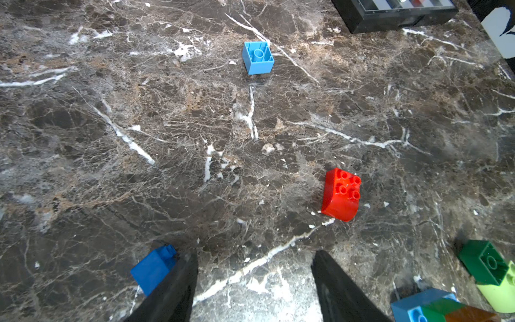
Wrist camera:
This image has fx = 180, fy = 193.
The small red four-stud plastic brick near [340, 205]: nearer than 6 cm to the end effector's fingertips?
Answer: no
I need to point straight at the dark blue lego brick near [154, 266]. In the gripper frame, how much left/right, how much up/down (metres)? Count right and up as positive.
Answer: -0.071, -0.037
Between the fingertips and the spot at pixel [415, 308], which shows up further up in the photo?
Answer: the fingertips
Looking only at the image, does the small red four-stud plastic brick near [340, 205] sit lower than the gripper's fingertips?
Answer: no
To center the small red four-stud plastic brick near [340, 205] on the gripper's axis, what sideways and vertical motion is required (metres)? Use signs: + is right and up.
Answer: 0.094, -0.043
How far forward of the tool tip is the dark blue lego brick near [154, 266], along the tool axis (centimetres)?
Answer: 2.0
